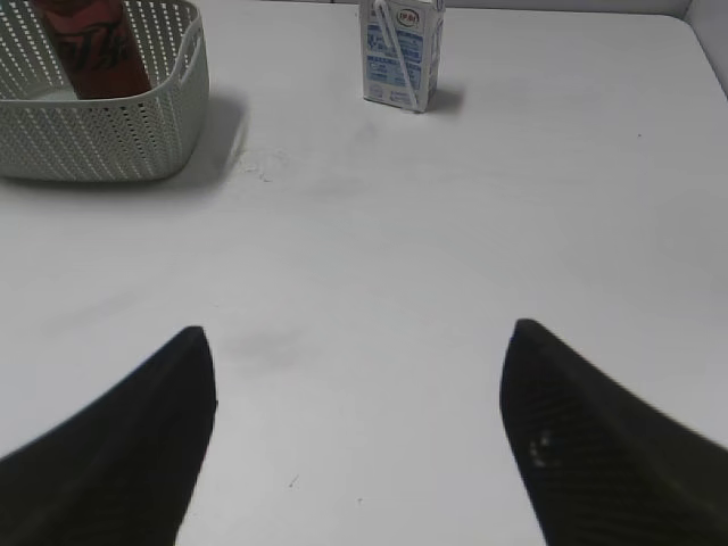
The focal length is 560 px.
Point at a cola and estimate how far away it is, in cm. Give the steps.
Location: (97, 51)
Edge pixels: (59, 56), (131, 32)
Apparent span = √((131 - 59)² + (56 - 32)²) = 76 px
Actual span ≈ 5.3 cm
Depth = focal length × actual span / apparent span = 560 × 5.3 / 76 = 39.1 cm
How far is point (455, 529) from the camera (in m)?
0.308
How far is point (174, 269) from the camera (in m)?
0.423
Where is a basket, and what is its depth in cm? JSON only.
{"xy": [114, 135], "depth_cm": 41.7}
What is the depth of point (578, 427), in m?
0.089
